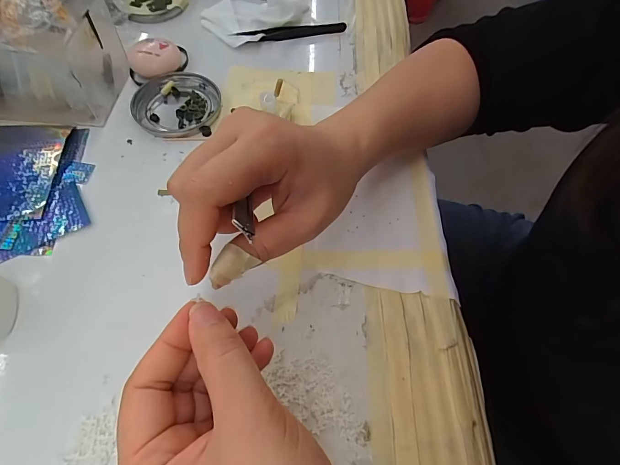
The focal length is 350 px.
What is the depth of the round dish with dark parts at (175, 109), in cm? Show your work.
Edge pixels: (129, 105), (221, 105)
Actual span across the line of sight ~ 8.6 cm
Apparent span = 221 - 129 = 92 px
Depth = focal length * actual span / apparent span = 350 * 8.6 / 92 = 32.7 cm
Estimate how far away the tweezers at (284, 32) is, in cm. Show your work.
Edge pixels: (237, 35), (344, 22)
Actual span across the line of sight ~ 12.1 cm
Apparent span = sqrt((344 - 237)**2 + (35 - 22)**2) = 108 px
Depth = focal length * actual span / apparent span = 350 * 12.1 / 108 = 39.2 cm
